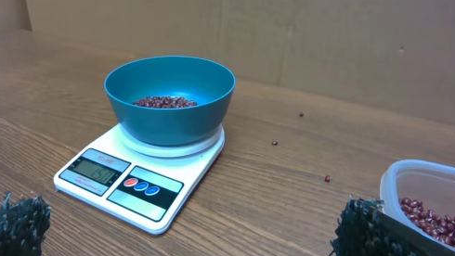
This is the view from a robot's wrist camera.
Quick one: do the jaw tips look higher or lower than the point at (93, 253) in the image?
higher
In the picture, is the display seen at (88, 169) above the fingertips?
yes
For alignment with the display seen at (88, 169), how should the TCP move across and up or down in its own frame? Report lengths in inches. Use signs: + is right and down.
-5.2, 5.9
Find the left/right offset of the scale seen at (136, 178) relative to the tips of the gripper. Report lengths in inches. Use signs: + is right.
-2.8
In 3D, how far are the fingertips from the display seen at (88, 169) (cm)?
30.1
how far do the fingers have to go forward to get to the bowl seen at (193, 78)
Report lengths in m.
0.369
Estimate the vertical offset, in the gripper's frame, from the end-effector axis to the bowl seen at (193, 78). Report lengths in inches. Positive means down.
3.4
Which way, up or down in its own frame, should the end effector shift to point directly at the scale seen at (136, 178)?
down
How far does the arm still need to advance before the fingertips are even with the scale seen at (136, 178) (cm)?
20.8
